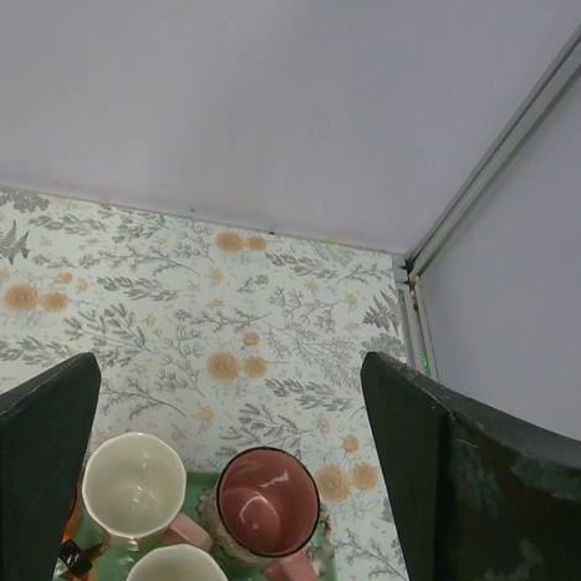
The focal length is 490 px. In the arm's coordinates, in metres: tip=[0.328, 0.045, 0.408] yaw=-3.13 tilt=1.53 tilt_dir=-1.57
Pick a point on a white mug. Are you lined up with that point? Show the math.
White mug: pixel (182, 571)
Going straight down, the gripper lands at: (175, 552)
Gap right in the picture ≈ 0.008 m
Gap up in the picture ≈ -0.009 m
Picture right, in the arm's axes = (cos(yaw), sin(yaw)) = (cos(-3.13), sin(-3.13)) = (-1.000, -0.012)
Picture up, in the arm's axes = (-sin(yaw), cos(yaw)) = (0.012, -1.000)
Move = gap right × picture right + gap up × picture up = 0.008 × (-1.000, -0.012) + (-0.009) × (0.012, -1.000) = (-0.008, 0.009) m
Target = tip + move = (0.328, 0.045) + (-0.008, 0.009) = (0.320, 0.054) m
Length of the move = √((-0.008)² + 0.009²) = 0.012 m
Lined up (within 0.02 m)? 0.012 < 0.02, so yes
